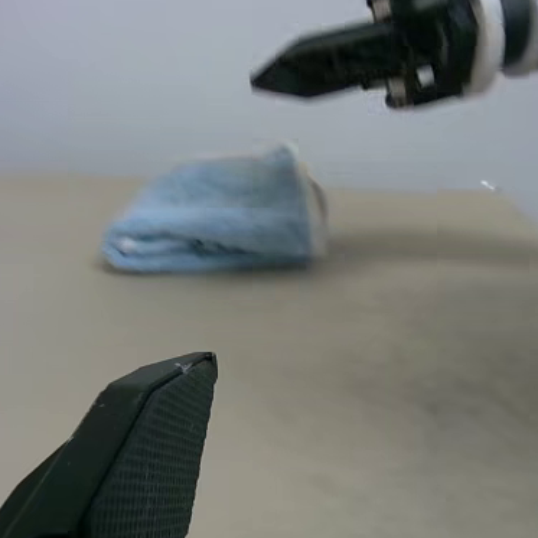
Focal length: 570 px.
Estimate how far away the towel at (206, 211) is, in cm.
37.9
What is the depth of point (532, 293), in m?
0.377
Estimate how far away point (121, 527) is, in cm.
6.6
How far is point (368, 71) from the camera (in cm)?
30.1
